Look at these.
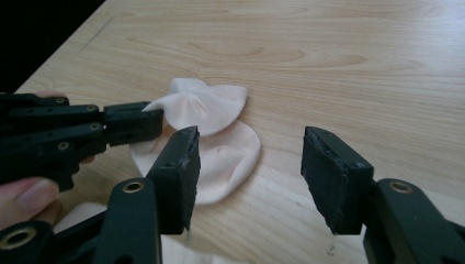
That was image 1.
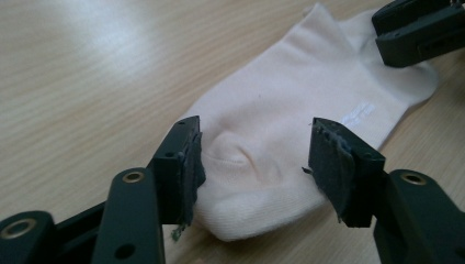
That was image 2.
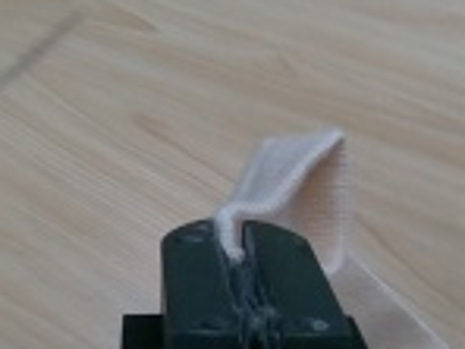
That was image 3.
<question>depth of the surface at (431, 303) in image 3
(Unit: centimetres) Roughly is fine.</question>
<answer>About 23 cm.</answer>
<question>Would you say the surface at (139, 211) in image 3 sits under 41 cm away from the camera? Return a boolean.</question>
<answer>True</answer>
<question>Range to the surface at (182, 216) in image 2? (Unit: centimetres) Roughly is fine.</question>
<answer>About 7 cm.</answer>
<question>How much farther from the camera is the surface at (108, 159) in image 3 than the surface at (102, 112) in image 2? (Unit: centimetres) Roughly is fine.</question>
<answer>17 cm.</answer>
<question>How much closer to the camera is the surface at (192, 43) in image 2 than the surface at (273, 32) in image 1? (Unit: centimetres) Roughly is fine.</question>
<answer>8 cm.</answer>
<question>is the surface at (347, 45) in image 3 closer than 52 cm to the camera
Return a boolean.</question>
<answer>True</answer>
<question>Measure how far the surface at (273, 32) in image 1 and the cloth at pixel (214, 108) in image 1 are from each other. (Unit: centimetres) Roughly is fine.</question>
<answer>About 12 cm.</answer>
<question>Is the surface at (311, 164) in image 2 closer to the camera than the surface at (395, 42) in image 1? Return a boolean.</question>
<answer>True</answer>
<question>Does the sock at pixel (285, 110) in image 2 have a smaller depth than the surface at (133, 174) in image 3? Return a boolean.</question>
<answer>True</answer>
